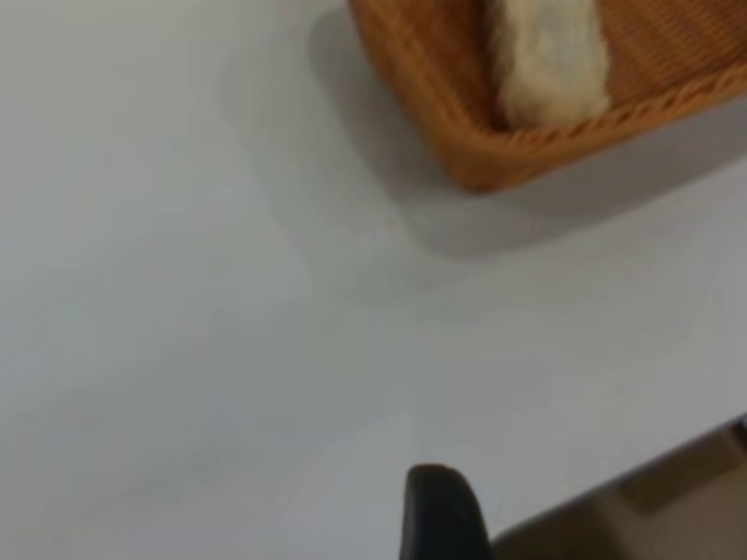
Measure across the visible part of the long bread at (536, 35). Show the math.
Physical span: about 6.1 cm
Edge pixels: (489, 38), (602, 32)
Span in the image = sqrt((602 - 489)^2 + (38 - 32)^2) = 113 px
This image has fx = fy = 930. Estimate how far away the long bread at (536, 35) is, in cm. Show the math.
Depth = focal length * physical span / span in the image = 930 * 6.1 / 113 = 50.2 cm
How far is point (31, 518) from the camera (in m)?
0.461
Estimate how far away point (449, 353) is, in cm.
49.3
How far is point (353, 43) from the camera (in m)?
0.591
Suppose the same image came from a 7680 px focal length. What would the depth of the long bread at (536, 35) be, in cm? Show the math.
Depth = focal length * physical span / span in the image = 7680 * 6.1 / 113 = 414.6 cm
